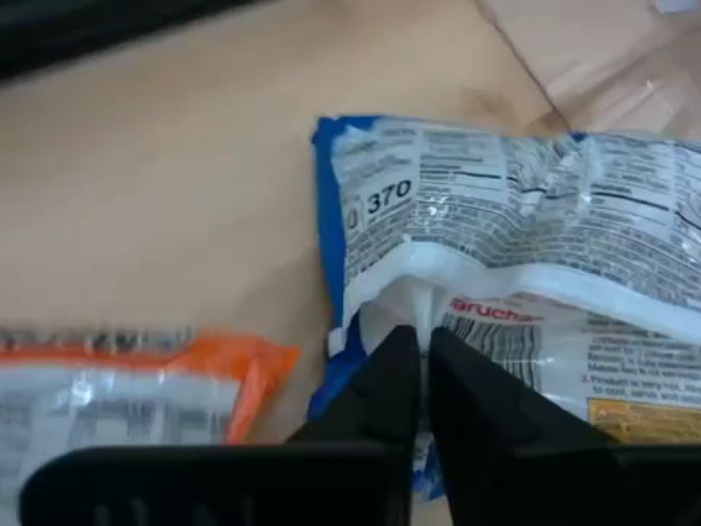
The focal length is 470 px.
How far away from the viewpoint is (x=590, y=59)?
17.9 cm

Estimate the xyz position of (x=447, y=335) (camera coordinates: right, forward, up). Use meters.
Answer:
(0.021, 0.099, -0.015)

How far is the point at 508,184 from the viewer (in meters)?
0.119

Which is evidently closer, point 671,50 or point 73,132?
point 73,132

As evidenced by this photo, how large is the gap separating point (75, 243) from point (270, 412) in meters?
0.064

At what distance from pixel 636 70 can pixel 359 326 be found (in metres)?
0.161

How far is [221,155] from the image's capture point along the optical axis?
13.5 centimetres

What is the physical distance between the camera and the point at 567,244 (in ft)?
0.366

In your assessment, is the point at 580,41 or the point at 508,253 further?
the point at 580,41

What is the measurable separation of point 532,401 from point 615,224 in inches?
2.67

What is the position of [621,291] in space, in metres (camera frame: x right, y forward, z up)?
(0.064, 0.107, -0.007)

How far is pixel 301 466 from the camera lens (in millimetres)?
35

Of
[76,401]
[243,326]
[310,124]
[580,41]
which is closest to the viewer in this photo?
[76,401]

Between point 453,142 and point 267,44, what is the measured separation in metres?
0.069

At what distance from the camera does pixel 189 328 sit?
0.119 metres

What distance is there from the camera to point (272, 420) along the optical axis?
0.387 ft

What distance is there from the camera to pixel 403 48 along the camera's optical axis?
16.1 centimetres
